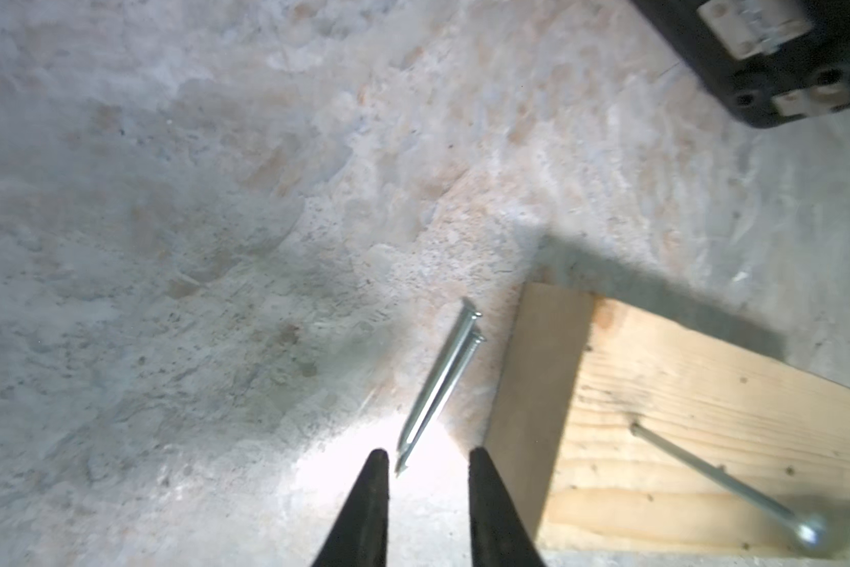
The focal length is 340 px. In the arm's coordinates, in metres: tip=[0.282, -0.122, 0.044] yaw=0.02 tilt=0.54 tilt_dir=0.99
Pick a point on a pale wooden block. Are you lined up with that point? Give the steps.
Pale wooden block: pixel (606, 365)
Where the gripper would land: (396, 405)
Gap right in the picture ≈ 0.062 m
Gap up in the picture ≈ 0.020 m
Picture right, in the arm's axes = (cos(yaw), sin(yaw)) = (cos(0.02), sin(0.02)) = (1.000, 0.020)
Picture up, in the arm's axes = (-sin(yaw), cos(yaw)) = (-0.020, 1.000)
Move = gap right × picture right + gap up × picture up = 0.062 × (1.000, 0.020) + 0.020 × (-0.020, 1.000) = (0.062, 0.021) m
New position = tip + move = (0.282, -0.122) + (0.062, 0.021) = (0.344, -0.101) m
Distance to move = √(0.062² + 0.021²) = 0.065 m
Lined up (within 0.02 m)? 0.065 ≥ 0.02, so no
